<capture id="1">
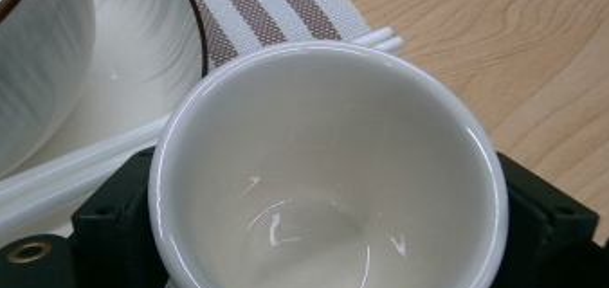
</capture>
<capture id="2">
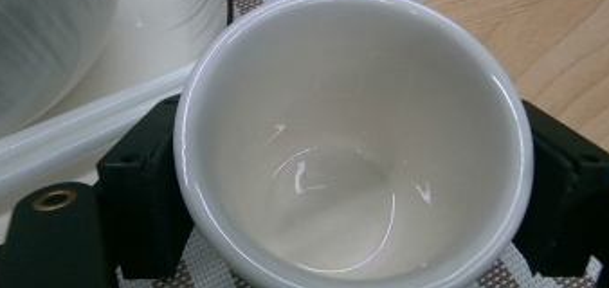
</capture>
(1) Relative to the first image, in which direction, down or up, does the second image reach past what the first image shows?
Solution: Down
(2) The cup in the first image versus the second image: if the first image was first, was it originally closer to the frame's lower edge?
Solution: Yes
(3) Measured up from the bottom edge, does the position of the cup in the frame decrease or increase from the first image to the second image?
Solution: Increase
